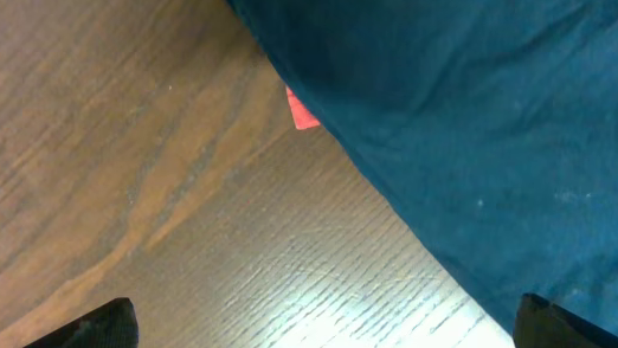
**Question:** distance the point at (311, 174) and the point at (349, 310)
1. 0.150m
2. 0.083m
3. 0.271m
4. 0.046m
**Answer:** 2

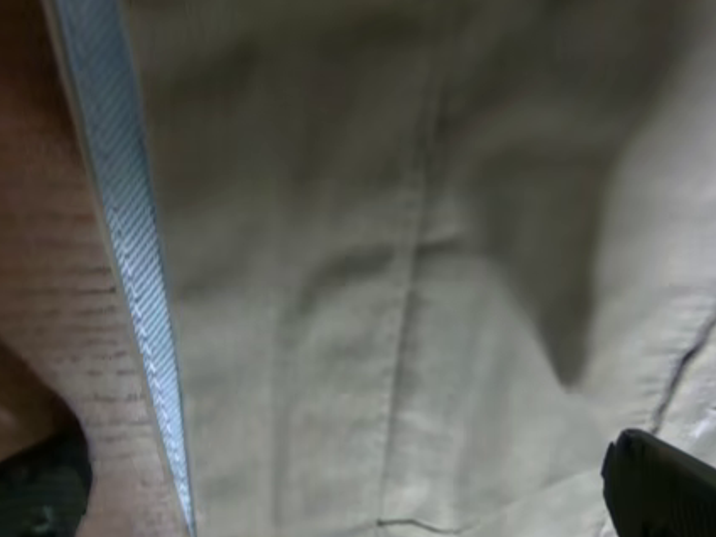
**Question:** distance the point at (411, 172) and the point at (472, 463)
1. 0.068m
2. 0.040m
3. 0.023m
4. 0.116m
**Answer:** 1

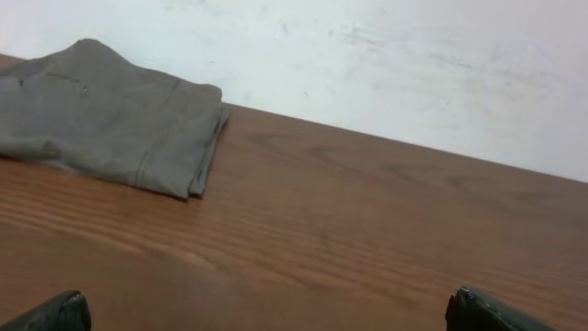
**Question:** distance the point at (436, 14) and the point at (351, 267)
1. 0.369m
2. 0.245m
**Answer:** 1

